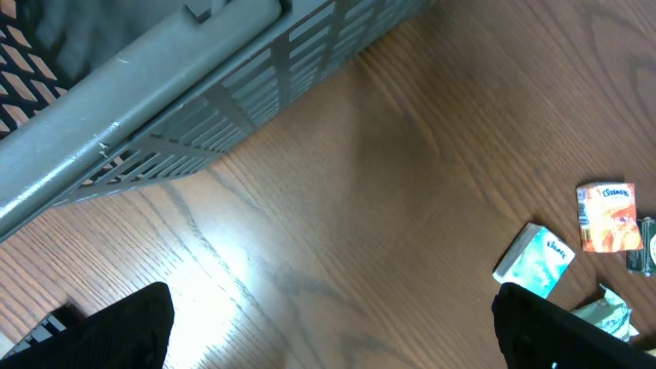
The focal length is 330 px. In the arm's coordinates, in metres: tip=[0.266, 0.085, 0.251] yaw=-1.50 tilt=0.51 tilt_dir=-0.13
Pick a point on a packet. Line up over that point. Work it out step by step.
Packet: pixel (607, 313)
Spot straight below the gripper: (302, 227)
Gap right in the picture ≈ 0.328 m
Gap up in the picture ≈ -0.090 m
Picture right, in the arm's axes = (cos(yaw), sin(yaw)) = (cos(-1.50), sin(-1.50)) = (0.071, -0.997)
Picture up, in the arm's axes = (-sin(yaw), cos(yaw)) = (0.997, 0.071)
Move = gap right × picture right + gap up × picture up = 0.328 × (0.071, -0.997) + (-0.090) × (0.997, 0.071) = (-0.066, -0.333) m
Goal = tip + move = (0.266, 0.085) + (-0.066, -0.333) = (0.200, -0.248) m
Distance to move = √((-0.066)² + (-0.333)²) = 0.339 m
Lined up before moving (within 0.02 m)? 0.339 ≥ 0.02, so no
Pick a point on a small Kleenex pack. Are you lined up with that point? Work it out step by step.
Small Kleenex pack: pixel (538, 257)
Spot straight below the gripper: (302, 227)
Gap right in the picture ≈ 0.247 m
Gap up in the picture ≈ -0.030 m
Picture right, in the arm's axes = (cos(yaw), sin(yaw)) = (cos(-1.50), sin(-1.50)) = (0.071, -0.997)
Picture up, in the arm's axes = (-sin(yaw), cos(yaw)) = (0.997, 0.071)
Move = gap right × picture right + gap up × picture up = 0.247 × (0.071, -0.997) + (-0.030) × (0.997, 0.071) = (-0.012, -0.248) m
Goal = tip + move = (0.266, 0.085) + (-0.012, -0.248) = (0.254, -0.163) m
Distance to move = √((-0.012)² + (-0.248)²) = 0.248 m
Lined up (within 0.02 m)? 0.248 ≥ 0.02, so no
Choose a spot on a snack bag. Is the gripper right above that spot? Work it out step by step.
Snack bag: pixel (607, 199)
Spot straight below the gripper: (302, 227)
Gap right in the picture ≈ 0.324 m
Gap up in the picture ≈ 0.032 m
Picture right, in the arm's axes = (cos(yaw), sin(yaw)) = (cos(-1.50), sin(-1.50)) = (0.071, -0.997)
Picture up, in the arm's axes = (-sin(yaw), cos(yaw)) = (0.997, 0.071)
Move = gap right × picture right + gap up × picture up = 0.324 × (0.071, -0.997) + 0.032 × (0.997, 0.071) = (0.055, -0.321) m
Goal = tip + move = (0.266, 0.085) + (0.055, -0.321) = (0.321, -0.236) m
Distance to move = √(0.055² + (-0.321)²) = 0.326 m
Lined up (within 0.02 m)? 0.326 ≥ 0.02, so no
